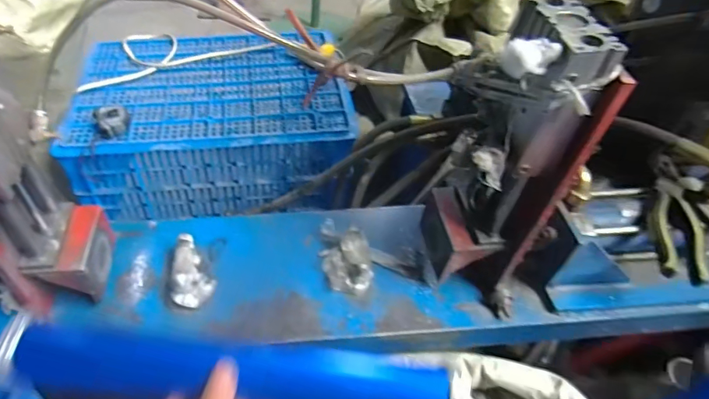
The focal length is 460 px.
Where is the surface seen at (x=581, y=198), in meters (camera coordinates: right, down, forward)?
(0.258, -0.002, 0.572)

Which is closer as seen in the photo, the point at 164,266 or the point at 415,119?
the point at 164,266

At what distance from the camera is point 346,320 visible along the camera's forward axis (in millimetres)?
562

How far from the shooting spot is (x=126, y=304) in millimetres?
546

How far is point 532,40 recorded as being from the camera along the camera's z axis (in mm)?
368

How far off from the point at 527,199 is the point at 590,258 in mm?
149

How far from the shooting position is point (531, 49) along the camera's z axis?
364 millimetres

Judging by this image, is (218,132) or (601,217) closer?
(601,217)

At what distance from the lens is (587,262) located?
59.2 centimetres

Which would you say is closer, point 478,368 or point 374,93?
point 478,368

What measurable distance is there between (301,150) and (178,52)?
0.424 meters

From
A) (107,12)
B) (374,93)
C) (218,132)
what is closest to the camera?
(218,132)

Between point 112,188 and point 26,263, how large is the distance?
528mm

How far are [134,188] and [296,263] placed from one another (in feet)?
1.797

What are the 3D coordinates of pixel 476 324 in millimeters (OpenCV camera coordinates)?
(142, 149, 581)

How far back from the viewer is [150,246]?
598mm

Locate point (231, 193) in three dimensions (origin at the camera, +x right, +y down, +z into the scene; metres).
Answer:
(-0.284, -0.013, 1.028)

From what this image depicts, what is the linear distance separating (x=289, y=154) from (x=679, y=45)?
2.176ft

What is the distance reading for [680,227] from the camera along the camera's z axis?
0.590 m

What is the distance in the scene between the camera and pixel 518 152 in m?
0.440

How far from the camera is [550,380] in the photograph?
1.742 feet

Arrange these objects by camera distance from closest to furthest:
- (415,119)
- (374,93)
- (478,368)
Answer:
(478,368) < (415,119) < (374,93)

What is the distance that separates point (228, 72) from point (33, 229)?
693mm
